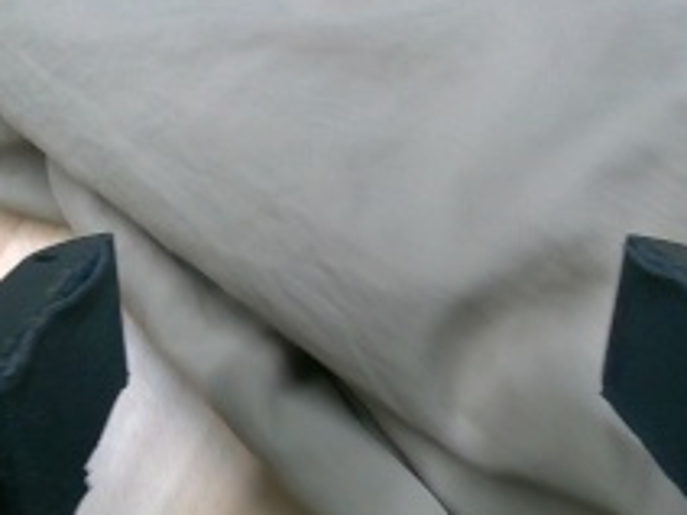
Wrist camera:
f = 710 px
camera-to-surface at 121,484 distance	125 millimeters
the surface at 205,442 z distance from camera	125 millimeters
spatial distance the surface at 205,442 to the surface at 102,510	22 millimeters
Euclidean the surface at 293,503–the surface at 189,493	21 millimeters
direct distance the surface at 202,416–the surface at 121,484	21 millimeters
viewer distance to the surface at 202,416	123 millimeters
